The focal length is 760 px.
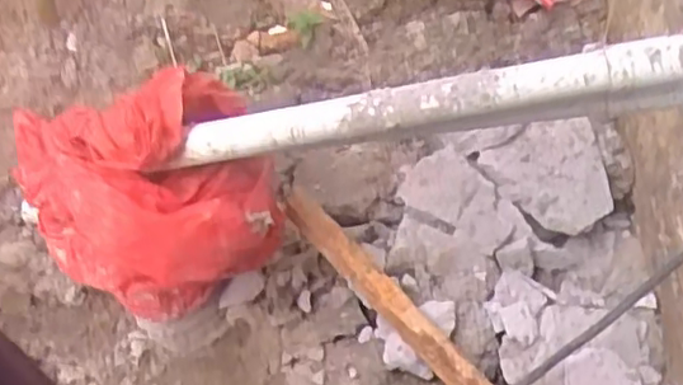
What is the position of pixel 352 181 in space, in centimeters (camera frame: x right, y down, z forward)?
(1.3, -1.3, 86.4)

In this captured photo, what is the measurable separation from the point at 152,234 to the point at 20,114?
6.01 inches

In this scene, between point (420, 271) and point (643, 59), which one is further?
point (420, 271)

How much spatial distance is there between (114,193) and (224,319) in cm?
27.1

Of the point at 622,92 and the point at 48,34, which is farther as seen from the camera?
the point at 48,34

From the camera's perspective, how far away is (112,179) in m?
0.592

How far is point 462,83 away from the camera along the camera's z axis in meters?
0.574

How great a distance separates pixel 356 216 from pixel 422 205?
7.3 centimetres

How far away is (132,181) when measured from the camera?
596 mm

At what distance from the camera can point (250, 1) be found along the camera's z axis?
1.113 metres

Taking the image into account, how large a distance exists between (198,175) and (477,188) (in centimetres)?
30.0

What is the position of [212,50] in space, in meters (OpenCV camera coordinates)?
(-0.169, -0.188, 1.030)

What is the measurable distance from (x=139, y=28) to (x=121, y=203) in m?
0.529

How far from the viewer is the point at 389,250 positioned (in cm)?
82.1

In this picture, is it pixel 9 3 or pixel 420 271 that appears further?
pixel 9 3

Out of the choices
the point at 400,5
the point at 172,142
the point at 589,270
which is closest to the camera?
the point at 172,142

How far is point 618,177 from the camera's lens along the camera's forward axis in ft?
2.774

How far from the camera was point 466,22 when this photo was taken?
98.5 cm

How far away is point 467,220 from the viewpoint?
791mm

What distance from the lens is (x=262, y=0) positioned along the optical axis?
43.65 inches

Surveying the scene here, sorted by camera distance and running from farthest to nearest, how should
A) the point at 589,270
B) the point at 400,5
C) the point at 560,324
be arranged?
1. the point at 400,5
2. the point at 589,270
3. the point at 560,324

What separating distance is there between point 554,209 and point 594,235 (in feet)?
0.249

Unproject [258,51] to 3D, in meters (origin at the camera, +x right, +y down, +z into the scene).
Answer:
(-0.112, -0.191, 1.056)
